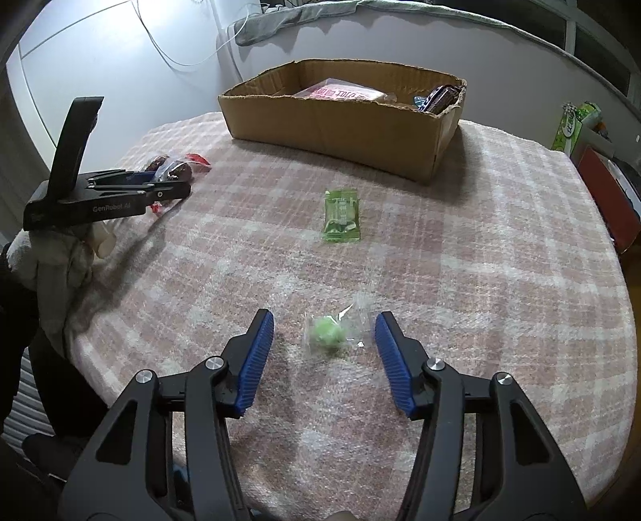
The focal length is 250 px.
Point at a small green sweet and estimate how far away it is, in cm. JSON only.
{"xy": [328, 333], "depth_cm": 12.6}
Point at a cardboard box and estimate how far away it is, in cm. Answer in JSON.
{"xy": [399, 140], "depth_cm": 16.5}
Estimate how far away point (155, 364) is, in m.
0.122
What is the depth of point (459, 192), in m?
0.178
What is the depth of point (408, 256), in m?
0.148
